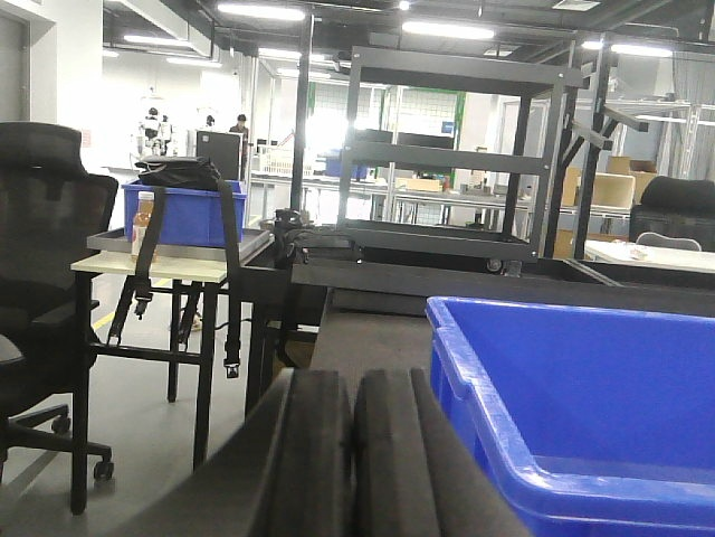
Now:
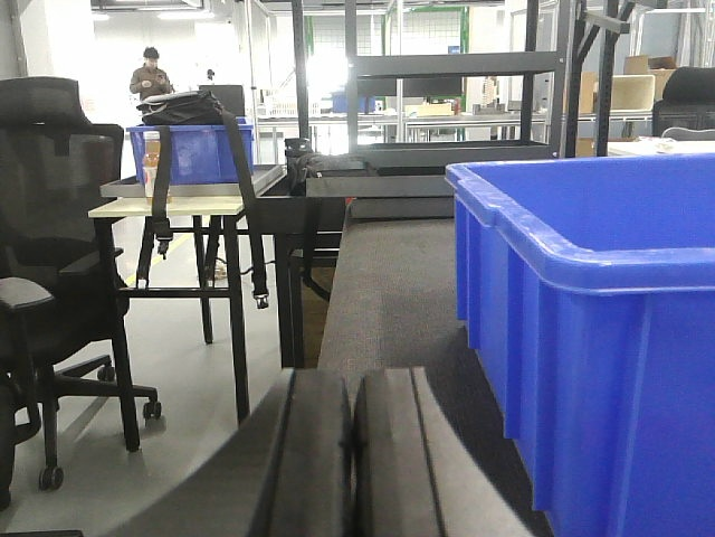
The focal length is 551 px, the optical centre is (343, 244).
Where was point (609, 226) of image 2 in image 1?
[575, 374]
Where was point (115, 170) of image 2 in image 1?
[104, 221]
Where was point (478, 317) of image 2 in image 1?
hidden
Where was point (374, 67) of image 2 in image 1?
[369, 152]
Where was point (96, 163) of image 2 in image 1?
[86, 212]
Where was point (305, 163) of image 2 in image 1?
[293, 238]
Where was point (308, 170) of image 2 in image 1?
[295, 246]
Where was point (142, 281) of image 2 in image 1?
[114, 338]
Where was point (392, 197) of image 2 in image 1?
[374, 291]
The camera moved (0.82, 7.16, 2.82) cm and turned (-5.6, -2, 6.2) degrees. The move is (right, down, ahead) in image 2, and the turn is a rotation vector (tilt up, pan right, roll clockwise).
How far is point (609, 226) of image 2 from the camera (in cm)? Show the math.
In image 1: (575, 374)
Lens distortion: small
Without the rotation = (575, 374) rotated by (5.6, 2, -6.2) degrees = (604, 293)
Shift in y = 293 - 226 = 67 px
Pixels from centre = 293 - 244 = 49 px
Depth = (focal length * move down - pixels from centre * move ahead) / shift = (551 * 7.16 - 49 * 2.82) / 67 = (3945.16 - 138.18) / 67 = 3806.98 / 67 = 56.8 cm
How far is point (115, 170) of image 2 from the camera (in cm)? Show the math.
In image 1: (104, 221)
Lens distortion: small
Without the rotation = (104, 221) rotated by (5.6, 2, -6.2) degrees = (121, 192)
Shift in y = 192 - 170 = 22 px
Pixels from centre = 192 - 244 = -52 px
Depth = (focal length * move down - pixels from centre * move ahead) / shift = (551 * 7.16 - (-52) * 2.82) / 22 = (3945.16 - (-146.64)) / 22 = 4091.8 / 22 = 186.0 cm
